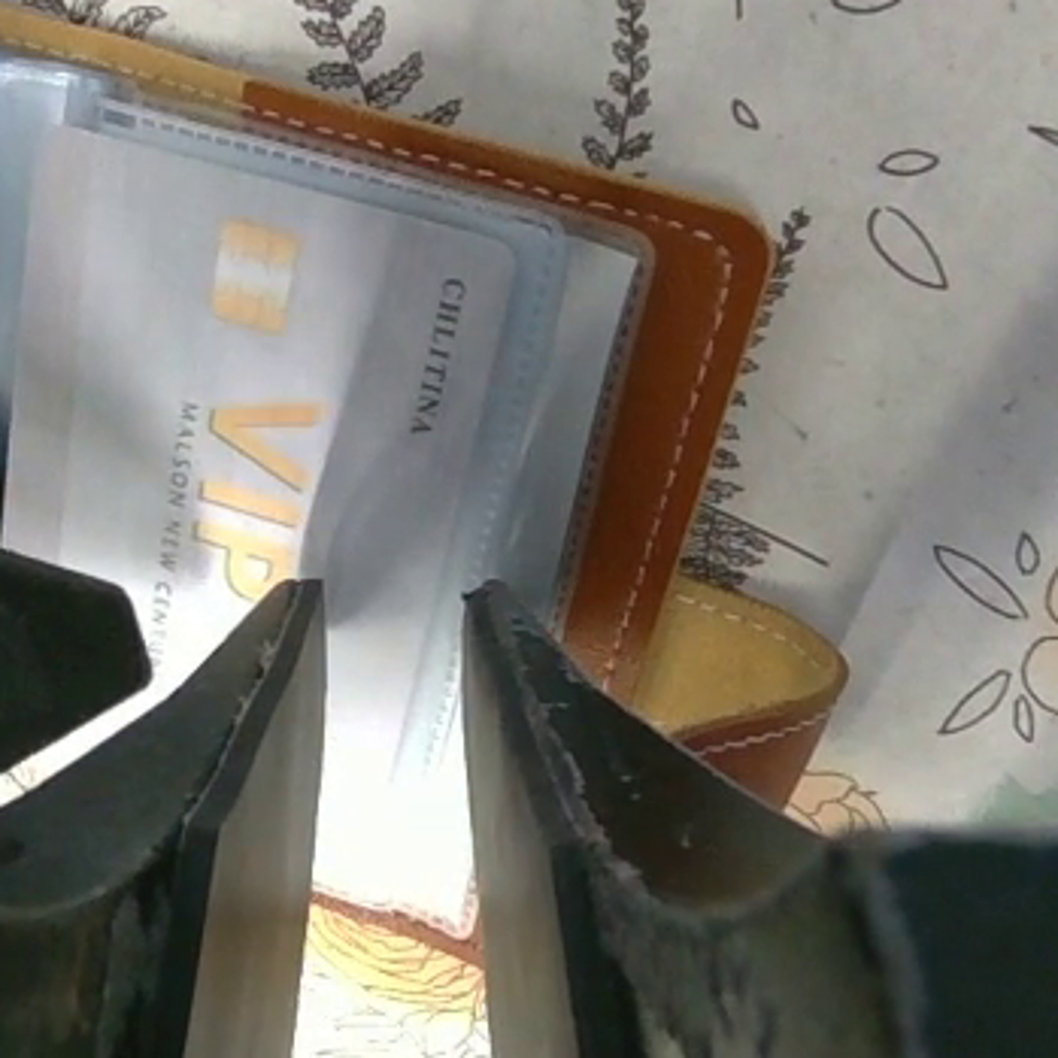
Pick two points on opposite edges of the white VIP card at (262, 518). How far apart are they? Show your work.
Real span ≈ 5.8 cm
Endpoints: (7, 474), (485, 557)
Apparent span = sqrt((485 - 7)^2 + (557 - 474)^2) = 485 px
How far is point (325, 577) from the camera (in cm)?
15.2
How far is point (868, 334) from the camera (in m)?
0.130
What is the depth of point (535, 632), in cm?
12.3
